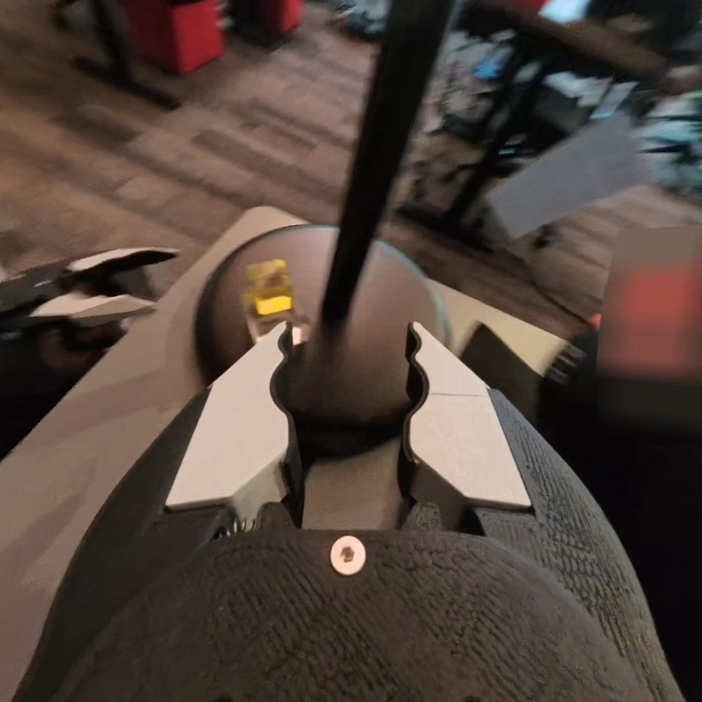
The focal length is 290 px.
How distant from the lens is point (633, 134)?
946 millimetres

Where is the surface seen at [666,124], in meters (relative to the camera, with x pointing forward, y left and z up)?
(2.863, -3.066, 2.202)

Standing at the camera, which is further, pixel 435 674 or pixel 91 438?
pixel 91 438

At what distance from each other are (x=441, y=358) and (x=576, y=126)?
1.78 m

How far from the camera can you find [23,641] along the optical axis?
6.41 inches

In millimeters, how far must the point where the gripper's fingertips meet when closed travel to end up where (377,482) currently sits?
150

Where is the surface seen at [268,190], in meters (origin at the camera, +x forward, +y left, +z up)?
(1.397, 0.391, 0.760)

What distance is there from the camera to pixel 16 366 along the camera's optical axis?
298mm

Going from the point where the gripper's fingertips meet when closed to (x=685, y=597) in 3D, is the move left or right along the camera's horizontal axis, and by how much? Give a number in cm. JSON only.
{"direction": "right", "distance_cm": 16.0}

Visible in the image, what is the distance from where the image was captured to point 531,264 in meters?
1.56

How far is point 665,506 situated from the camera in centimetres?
16.4

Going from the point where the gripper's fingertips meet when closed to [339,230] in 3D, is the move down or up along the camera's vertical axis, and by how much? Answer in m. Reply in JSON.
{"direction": "up", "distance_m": 0.065}

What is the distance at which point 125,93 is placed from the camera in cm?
151.1

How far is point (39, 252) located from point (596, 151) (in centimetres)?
194.2

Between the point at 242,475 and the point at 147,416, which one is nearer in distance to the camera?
the point at 242,475

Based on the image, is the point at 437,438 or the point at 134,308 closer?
the point at 437,438

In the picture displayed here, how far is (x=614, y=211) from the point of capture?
2.03 m

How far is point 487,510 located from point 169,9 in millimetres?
2393

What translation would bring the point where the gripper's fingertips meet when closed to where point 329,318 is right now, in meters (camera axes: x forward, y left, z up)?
(0.109, 0.019, 0.016)

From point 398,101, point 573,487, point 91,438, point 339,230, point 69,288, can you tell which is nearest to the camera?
point 573,487

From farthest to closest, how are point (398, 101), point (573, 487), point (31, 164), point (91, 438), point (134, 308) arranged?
point (31, 164), point (134, 308), point (91, 438), point (398, 101), point (573, 487)

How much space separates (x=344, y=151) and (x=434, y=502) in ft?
6.54

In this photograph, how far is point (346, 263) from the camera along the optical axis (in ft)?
0.68

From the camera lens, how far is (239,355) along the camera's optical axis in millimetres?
231

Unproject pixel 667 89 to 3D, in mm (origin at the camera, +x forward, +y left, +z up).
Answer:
(863, -926, 767)

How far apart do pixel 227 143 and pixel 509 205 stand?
1.39 meters

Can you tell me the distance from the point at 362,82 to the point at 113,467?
2778 mm
